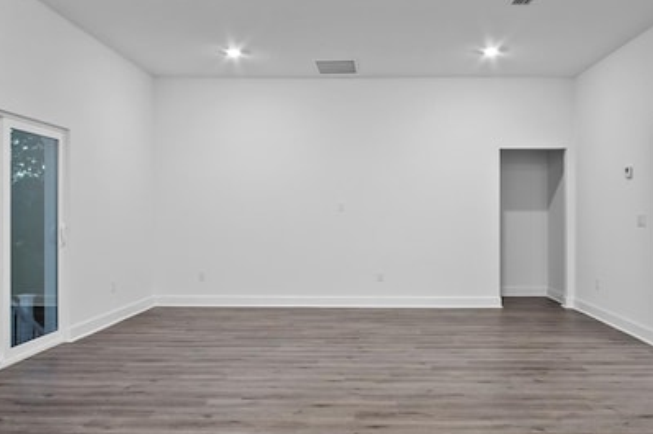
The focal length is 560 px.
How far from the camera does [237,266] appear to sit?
24.5 ft

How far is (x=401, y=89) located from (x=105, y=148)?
3.61 m

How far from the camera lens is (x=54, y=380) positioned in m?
4.16

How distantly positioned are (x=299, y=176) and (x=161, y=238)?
1967 mm

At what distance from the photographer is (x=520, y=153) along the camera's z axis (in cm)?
803

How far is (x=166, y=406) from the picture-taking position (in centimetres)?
352

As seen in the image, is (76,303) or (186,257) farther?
(186,257)

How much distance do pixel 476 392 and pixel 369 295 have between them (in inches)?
146

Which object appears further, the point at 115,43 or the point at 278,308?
the point at 278,308

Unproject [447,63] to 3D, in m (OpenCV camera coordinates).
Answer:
(1.43, -1.81, 6.55)

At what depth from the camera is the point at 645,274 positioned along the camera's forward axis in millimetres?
5127

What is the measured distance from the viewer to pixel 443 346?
5.02 m

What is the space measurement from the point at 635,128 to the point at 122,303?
19.1 feet

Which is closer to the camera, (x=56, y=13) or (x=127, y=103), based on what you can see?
(x=56, y=13)

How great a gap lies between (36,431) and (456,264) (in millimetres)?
5227

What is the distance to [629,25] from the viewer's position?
199 inches

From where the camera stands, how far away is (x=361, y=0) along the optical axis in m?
4.66

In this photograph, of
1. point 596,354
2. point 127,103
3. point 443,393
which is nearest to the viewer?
point 443,393

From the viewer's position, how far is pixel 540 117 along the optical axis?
7.13 m

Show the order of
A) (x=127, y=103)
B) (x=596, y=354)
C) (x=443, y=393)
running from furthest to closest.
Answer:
(x=127, y=103), (x=596, y=354), (x=443, y=393)

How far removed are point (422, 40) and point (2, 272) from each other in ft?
14.0

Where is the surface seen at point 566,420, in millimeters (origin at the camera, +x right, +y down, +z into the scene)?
(1371, 1159, 3088)

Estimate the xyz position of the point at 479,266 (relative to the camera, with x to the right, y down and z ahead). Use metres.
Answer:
(2.01, 0.64, 7.19)
